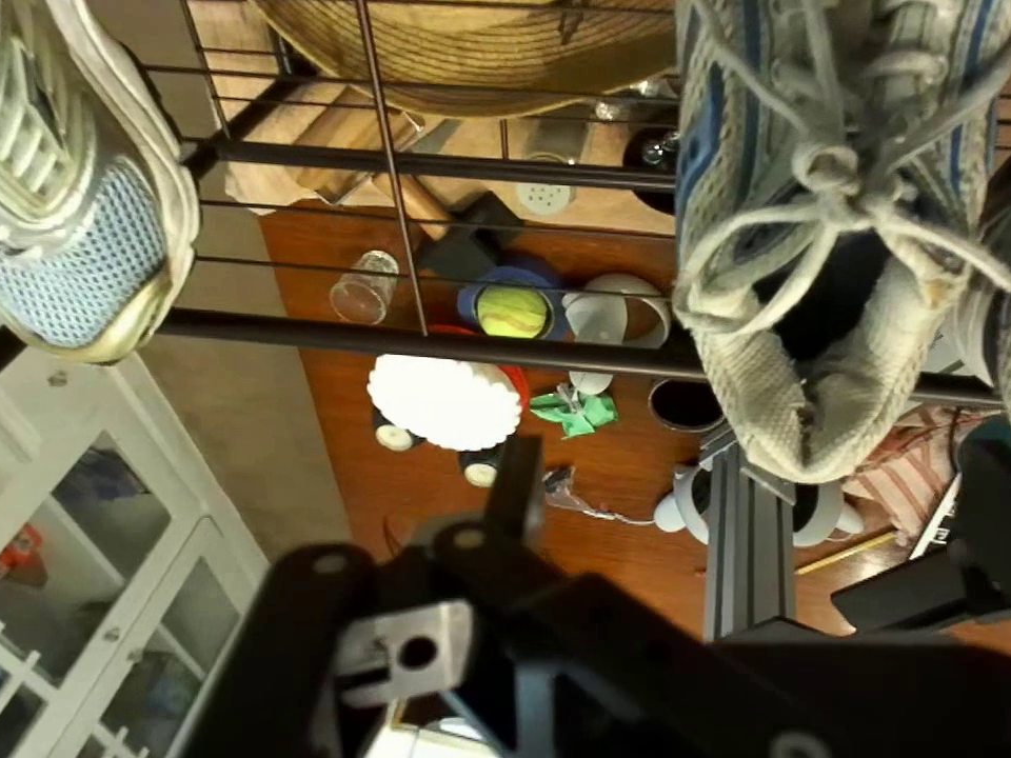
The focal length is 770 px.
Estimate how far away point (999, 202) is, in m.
0.27
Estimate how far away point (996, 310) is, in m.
0.25
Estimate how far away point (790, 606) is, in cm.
68.5
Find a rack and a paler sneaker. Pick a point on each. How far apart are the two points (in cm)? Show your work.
Rack: pixel (528, 354), depth: about 36.7 cm
Paler sneaker: pixel (836, 98), depth: about 17.6 cm
Offset across the image: about 10.2 cm
Depth offset = 36.7 - 17.6 = 19.1 cm
Total distance = sqrt(offset across the image^2 + depth offset^2) = sqrt(10.2^2 + 19.1^2) = 21.7 cm
